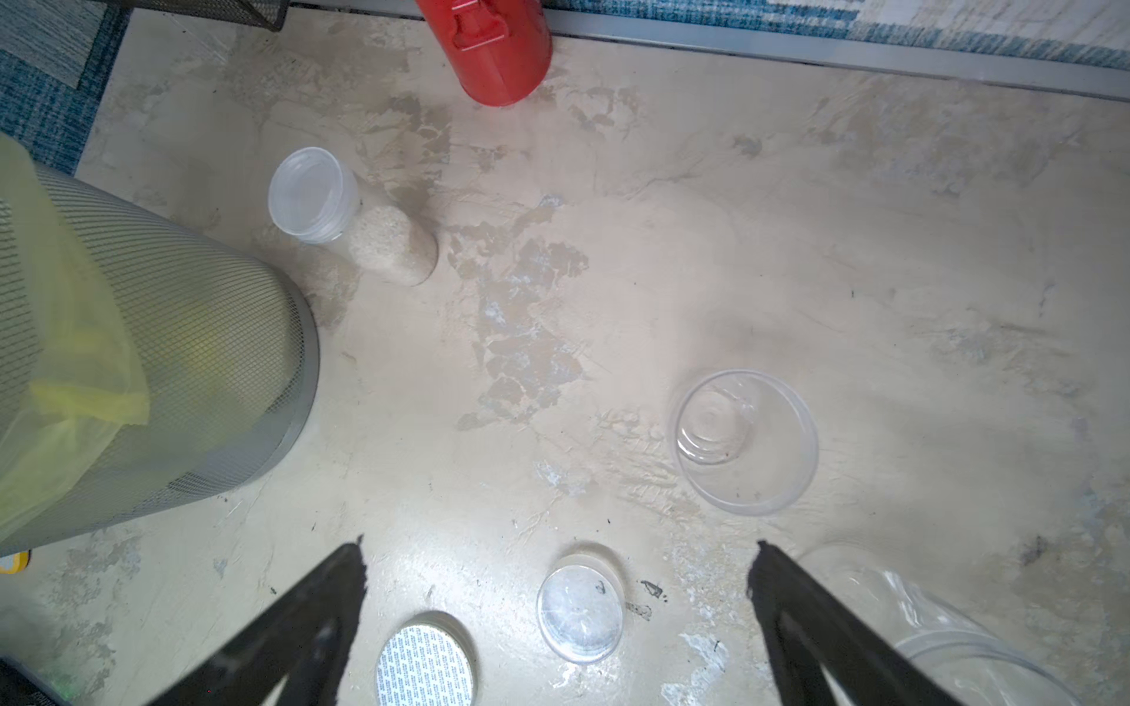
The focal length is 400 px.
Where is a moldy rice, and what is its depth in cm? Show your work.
Position in the image: (391, 243)
Opposite edges: (372, 272), (412, 217)
Apparent size = √((412 − 372)² + (272 − 217)²) = 68 px
Physical size ≈ 5.1 cm
Distance = focal length × physical size ÷ apparent size = 400 × 5.1 ÷ 68 = 30.0 cm
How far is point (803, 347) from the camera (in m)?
0.289
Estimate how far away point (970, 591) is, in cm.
25.3
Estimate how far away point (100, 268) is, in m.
0.215
